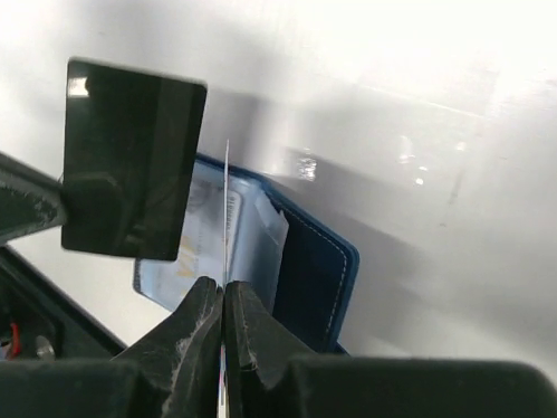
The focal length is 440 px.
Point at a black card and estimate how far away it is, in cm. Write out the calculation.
Location: (134, 123)
Edges: (65, 153), (191, 174)
Apparent size = sqrt((191 - 65)^2 + (174 - 153)^2) = 128 px
Actual size ≈ 5.1 cm
Distance from the camera = focal length * actual size / apparent size = 440 * 5.1 / 128 = 17.5 cm
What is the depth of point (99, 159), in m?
0.170
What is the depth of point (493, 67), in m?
0.144
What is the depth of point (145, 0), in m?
0.227
